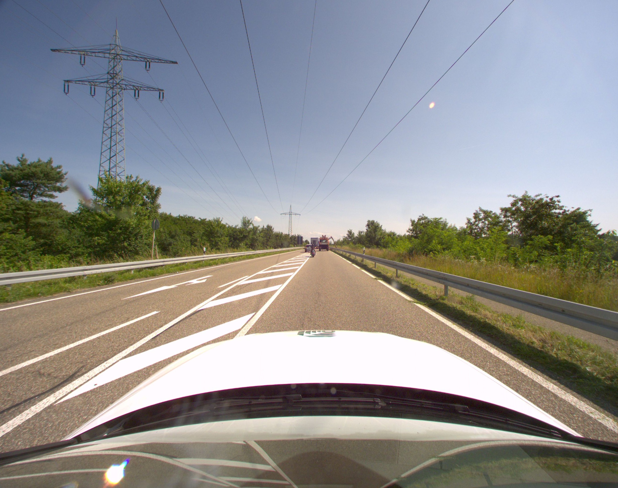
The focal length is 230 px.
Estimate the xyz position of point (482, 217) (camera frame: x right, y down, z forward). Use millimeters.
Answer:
(17647, -2563, 24172)

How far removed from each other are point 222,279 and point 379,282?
678cm

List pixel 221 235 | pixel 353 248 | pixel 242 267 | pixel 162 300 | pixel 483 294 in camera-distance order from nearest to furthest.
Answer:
pixel 483 294
pixel 162 300
pixel 242 267
pixel 221 235
pixel 353 248

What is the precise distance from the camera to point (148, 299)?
6531 mm

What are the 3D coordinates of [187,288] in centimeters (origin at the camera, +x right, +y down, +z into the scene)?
(-433, 158, 798)

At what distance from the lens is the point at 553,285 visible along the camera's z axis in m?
6.84

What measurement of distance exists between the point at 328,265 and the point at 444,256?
25.0 feet

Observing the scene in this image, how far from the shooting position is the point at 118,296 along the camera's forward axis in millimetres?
6882

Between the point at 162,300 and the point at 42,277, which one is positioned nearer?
the point at 162,300

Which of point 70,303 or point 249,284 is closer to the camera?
point 70,303

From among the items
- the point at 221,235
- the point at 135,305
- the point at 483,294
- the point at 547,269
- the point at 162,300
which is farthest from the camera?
the point at 221,235

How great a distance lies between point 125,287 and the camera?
8.42 meters

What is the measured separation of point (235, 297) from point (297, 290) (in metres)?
1.99

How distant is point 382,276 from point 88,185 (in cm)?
1823

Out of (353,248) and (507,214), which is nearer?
(507,214)

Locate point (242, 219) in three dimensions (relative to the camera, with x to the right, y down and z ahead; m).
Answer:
(-11.75, -3.75, 38.52)

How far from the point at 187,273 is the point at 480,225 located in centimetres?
2598

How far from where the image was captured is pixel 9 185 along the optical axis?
1043 cm

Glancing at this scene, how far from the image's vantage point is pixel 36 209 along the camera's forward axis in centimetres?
2500

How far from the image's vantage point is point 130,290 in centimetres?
776

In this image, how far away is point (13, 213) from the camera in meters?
10.7

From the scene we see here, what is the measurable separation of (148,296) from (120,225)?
1052 centimetres

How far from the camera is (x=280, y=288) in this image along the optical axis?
829 centimetres
